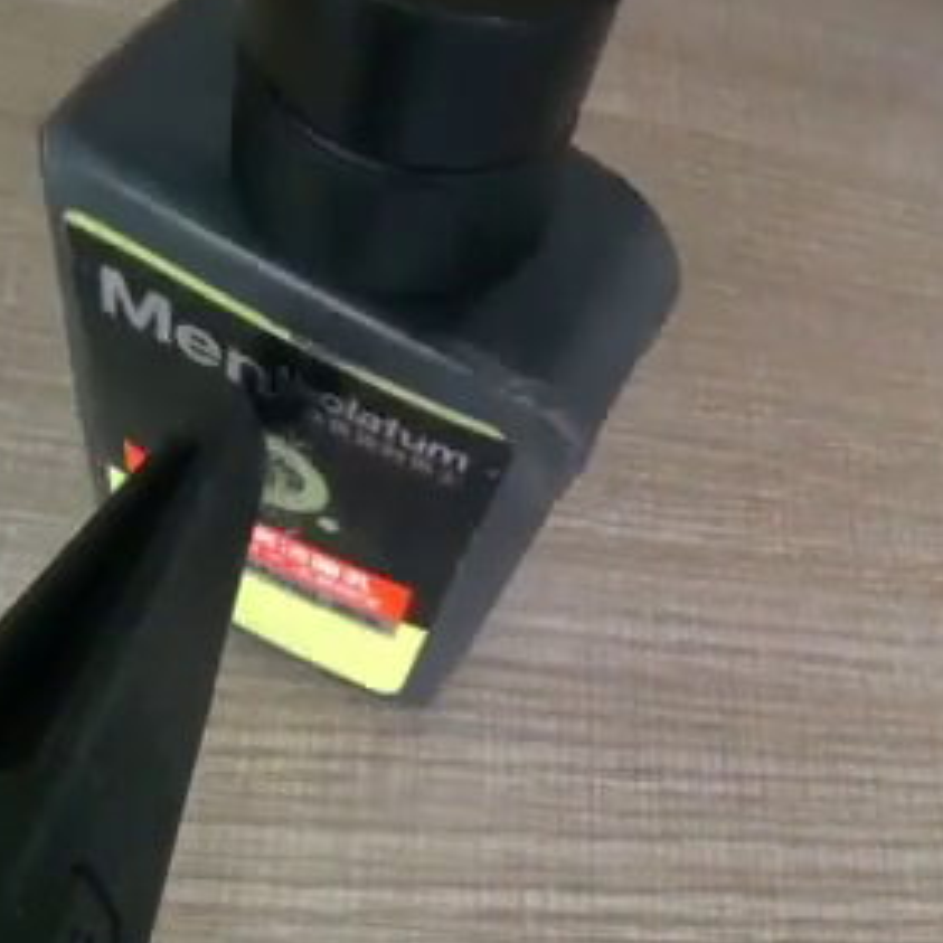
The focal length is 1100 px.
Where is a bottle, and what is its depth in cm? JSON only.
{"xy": [350, 246], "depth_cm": 9.8}
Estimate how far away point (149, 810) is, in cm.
8.7
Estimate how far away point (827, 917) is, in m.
0.194
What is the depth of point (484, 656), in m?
0.197
